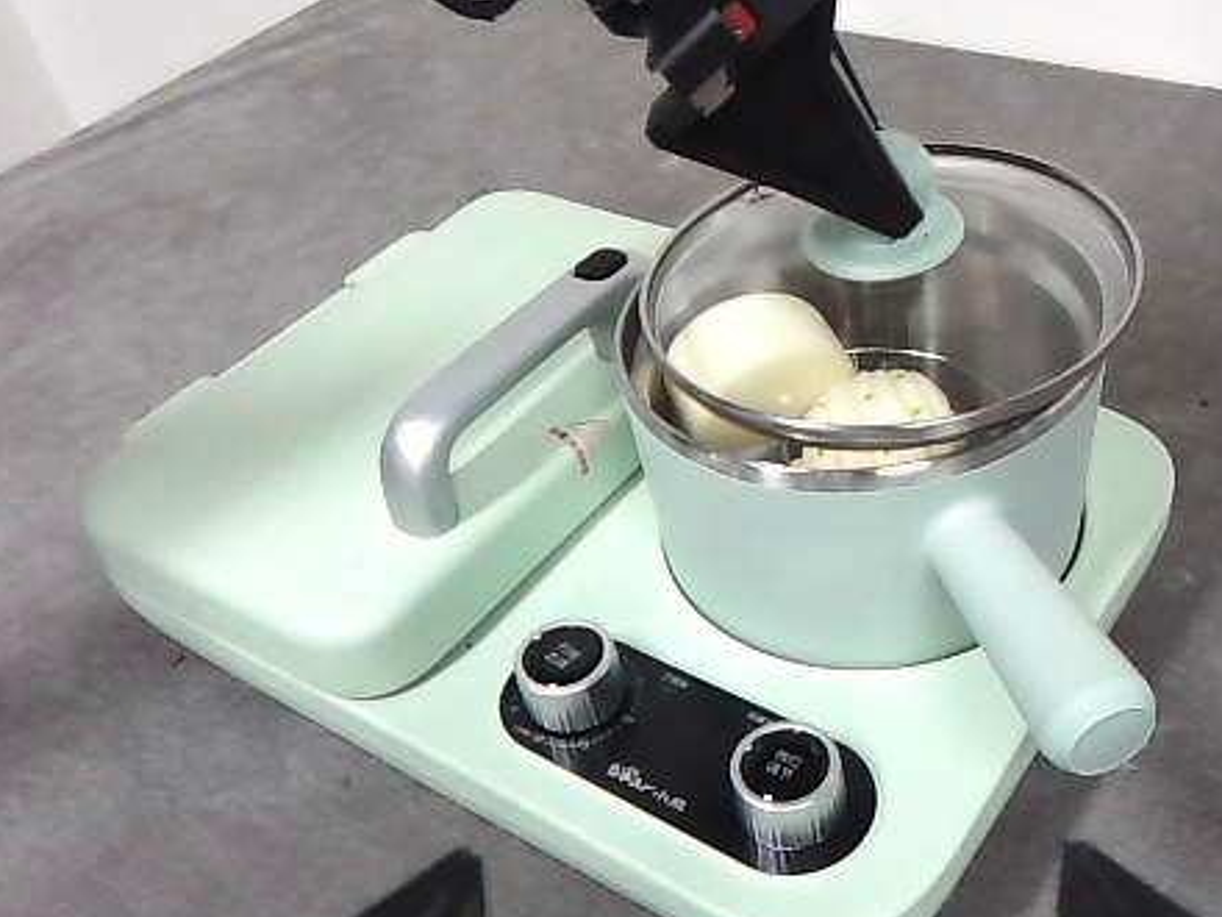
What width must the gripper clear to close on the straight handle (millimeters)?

28 millimetres

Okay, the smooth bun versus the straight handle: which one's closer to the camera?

the straight handle

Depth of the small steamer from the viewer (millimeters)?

368 millimetres

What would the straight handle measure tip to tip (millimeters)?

88 millimetres

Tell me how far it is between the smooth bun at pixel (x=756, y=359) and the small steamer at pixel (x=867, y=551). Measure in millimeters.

86 millimetres

